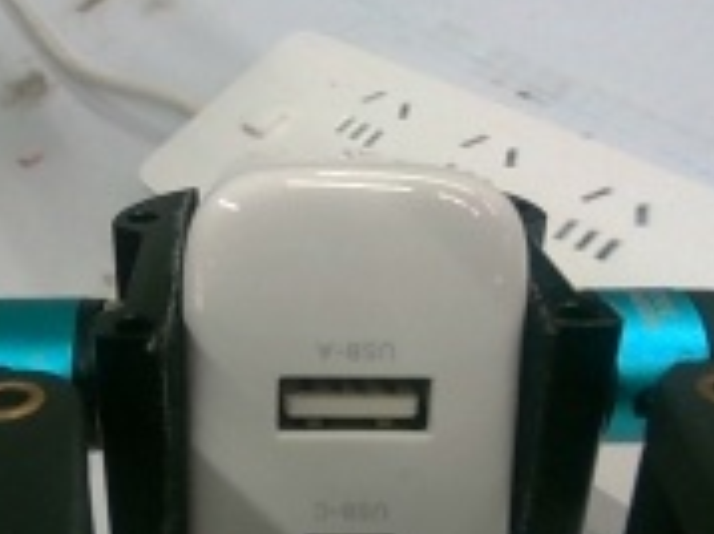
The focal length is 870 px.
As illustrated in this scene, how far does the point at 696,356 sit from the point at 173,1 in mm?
368

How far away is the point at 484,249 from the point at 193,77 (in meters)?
0.300

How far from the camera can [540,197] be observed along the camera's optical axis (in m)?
0.247

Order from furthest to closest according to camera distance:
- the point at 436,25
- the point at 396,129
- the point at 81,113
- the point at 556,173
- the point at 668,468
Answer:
the point at 81,113 → the point at 436,25 → the point at 396,129 → the point at 556,173 → the point at 668,468

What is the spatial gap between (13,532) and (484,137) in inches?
8.82

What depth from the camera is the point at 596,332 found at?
9.0 centimetres

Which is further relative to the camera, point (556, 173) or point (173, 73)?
point (173, 73)

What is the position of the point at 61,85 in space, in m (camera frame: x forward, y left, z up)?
(0.393, 0.138, 0.085)

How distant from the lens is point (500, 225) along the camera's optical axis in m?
0.093

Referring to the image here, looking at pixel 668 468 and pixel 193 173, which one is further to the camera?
pixel 193 173

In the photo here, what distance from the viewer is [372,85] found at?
29.2 centimetres

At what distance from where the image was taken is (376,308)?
9.2 cm

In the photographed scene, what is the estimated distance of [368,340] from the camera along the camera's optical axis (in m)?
0.092

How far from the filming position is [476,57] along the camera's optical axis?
33.4 cm

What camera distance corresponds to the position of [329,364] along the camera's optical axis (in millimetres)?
92

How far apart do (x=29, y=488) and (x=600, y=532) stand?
0.574 ft

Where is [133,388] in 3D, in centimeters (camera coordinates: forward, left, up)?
(8.4, 2.2, -1.2)
